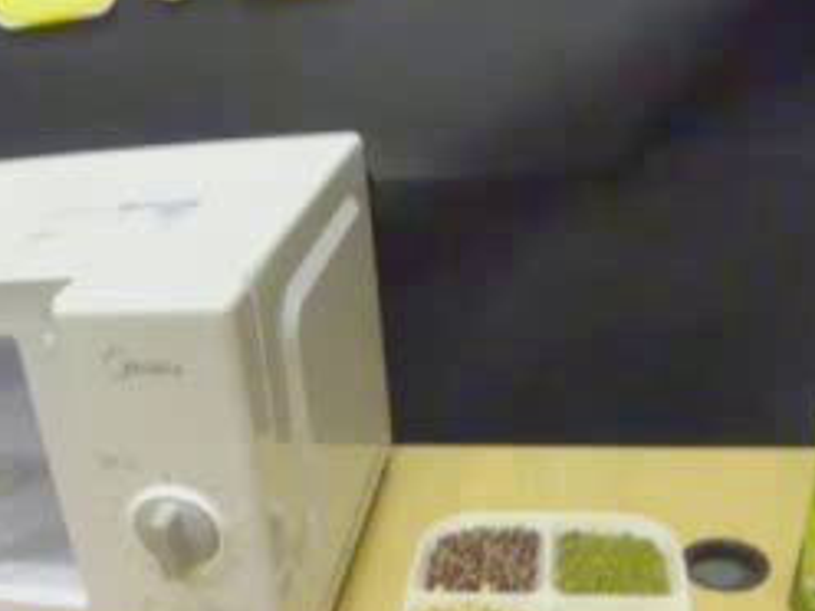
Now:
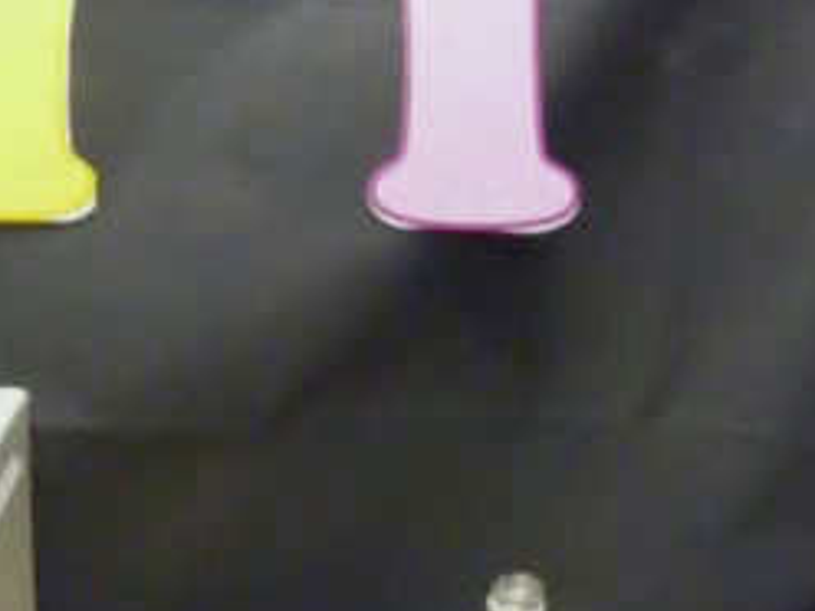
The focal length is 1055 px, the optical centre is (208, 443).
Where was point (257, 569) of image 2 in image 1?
[628, 342]
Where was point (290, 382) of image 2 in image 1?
[646, 138]
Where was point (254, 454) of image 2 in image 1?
[616, 217]
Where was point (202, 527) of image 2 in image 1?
[568, 297]
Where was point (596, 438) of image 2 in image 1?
out of view
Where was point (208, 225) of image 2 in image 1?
out of view
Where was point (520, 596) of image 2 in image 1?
out of view
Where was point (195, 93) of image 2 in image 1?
out of view
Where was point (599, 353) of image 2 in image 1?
out of view
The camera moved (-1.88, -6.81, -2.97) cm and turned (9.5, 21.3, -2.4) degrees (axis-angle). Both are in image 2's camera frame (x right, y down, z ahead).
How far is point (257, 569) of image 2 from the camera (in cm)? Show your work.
Match in image 1: (628, 342)
Lens distortion: too large to triangulate
Estimated depth: about 90.4 cm
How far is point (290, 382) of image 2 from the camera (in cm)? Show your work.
Match in image 1: (646, 138)
Lens distortion: too large to triangulate
Estimated depth: about 85.4 cm
